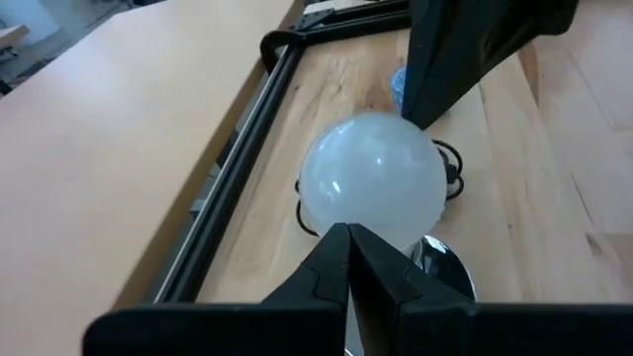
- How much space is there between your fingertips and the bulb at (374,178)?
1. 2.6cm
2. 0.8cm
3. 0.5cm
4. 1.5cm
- 1. 2.6cm
